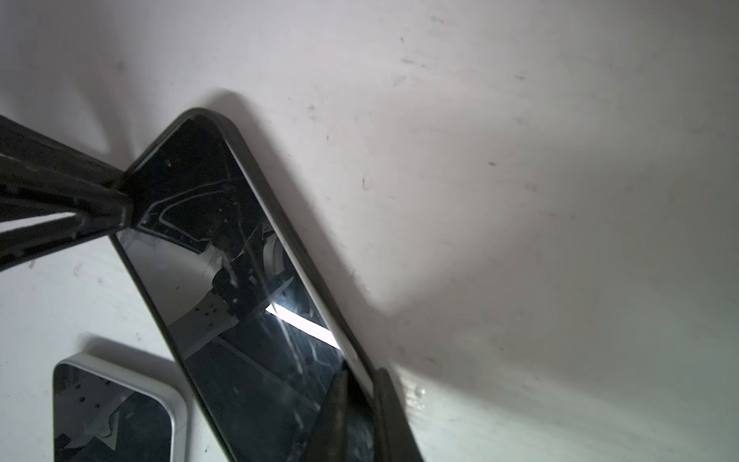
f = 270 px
Compare pixel (36, 178) with pixel (87, 4): which one is closer to the camera? Tell me briefly. Answer: The closer one is pixel (36, 178).
Between pixel (87, 4) and pixel (201, 232), what's the distance? Tell me briefly. Answer: Looks like 10.2cm.
I want to know how far pixel (311, 106) is from the camera. Tell me briefly. Answer: The depth is 9.8cm.
distance camera pixel (201, 232)
Tell me briefly. Answer: 10.6cm.
